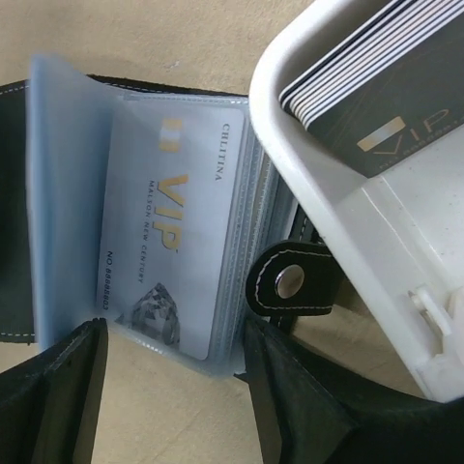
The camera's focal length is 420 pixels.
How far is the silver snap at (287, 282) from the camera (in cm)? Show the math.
Actual size ≈ 1.0 cm
Endpoints: (277, 293), (302, 269)
Size in pixels = sqrt((302 - 277)^2 + (293 - 269)^2) = 35 px
Distance = focal length * actual size / size in pixels = 420 * 1.0 / 35 = 12.0 cm
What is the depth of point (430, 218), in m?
0.12
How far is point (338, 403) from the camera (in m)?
0.07
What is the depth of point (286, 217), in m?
0.13
